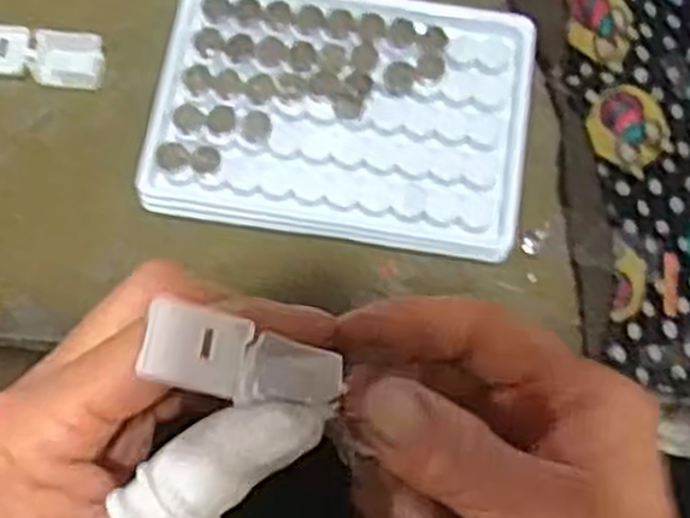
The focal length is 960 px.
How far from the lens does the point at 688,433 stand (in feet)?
3.268

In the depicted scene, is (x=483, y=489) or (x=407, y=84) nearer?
(x=483, y=489)

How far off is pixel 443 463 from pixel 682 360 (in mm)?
130

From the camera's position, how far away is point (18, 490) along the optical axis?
0.220 metres

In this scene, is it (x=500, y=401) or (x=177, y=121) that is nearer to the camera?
(x=500, y=401)

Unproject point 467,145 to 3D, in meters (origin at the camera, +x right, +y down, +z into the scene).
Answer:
(0.043, -0.041, 0.346)

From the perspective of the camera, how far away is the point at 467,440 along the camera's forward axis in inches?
9.45

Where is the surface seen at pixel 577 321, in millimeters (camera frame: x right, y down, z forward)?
(79, 21, 337)

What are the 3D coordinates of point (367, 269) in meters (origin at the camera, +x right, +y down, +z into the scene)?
(0.008, 0.004, 0.338)

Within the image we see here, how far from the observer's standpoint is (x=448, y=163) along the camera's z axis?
1.126ft

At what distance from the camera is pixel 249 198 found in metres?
0.336

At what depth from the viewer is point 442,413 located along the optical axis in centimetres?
23.9

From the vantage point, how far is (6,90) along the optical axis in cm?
35.6

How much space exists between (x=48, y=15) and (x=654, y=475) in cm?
27.6

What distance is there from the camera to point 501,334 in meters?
0.264

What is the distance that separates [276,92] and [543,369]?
0.145 meters

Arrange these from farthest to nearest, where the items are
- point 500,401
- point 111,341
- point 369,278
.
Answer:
1. point 369,278
2. point 500,401
3. point 111,341

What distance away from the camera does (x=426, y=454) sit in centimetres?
23.7

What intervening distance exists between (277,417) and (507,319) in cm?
7.2

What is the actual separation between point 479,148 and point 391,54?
1.87 inches

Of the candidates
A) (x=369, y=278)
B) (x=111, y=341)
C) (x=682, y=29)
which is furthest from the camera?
(x=682, y=29)

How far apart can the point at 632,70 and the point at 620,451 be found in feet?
0.559
